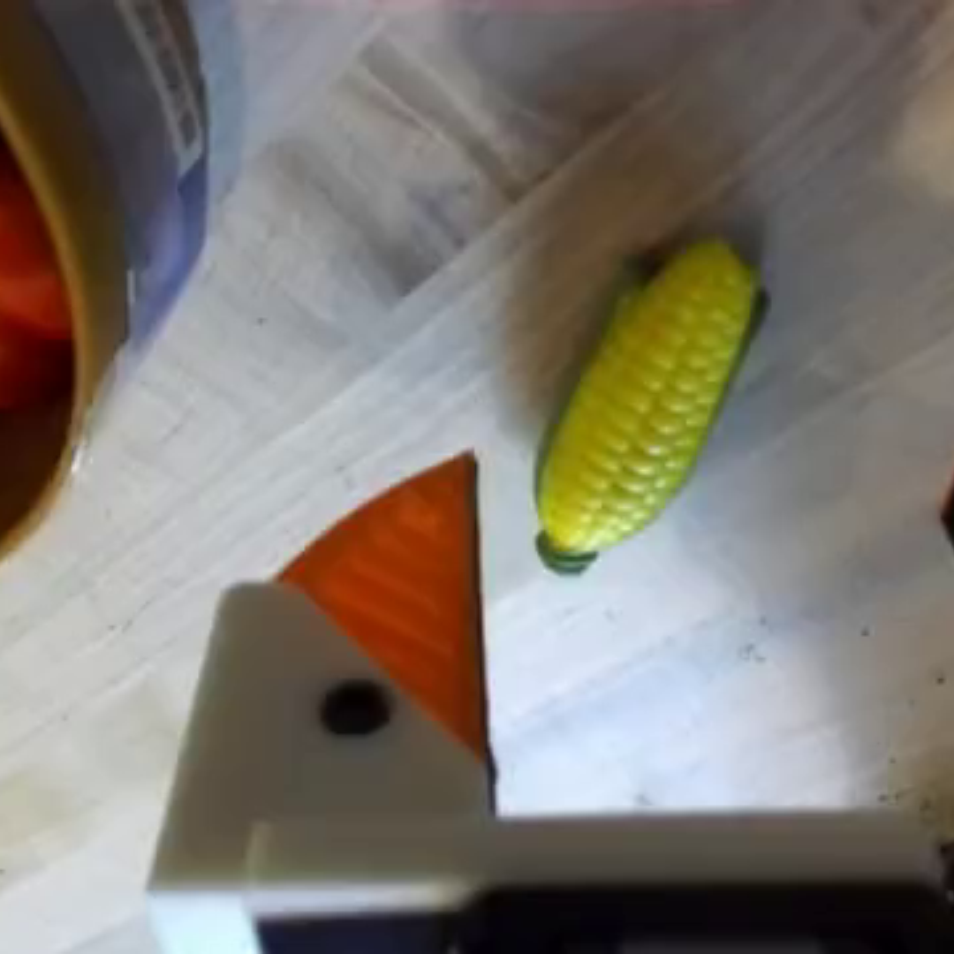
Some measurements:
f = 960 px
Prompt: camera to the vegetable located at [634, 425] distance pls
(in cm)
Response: 22.2 centimetres

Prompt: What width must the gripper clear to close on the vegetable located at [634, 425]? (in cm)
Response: 3.2 centimetres

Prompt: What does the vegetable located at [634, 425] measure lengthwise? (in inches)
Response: 3.7 inches

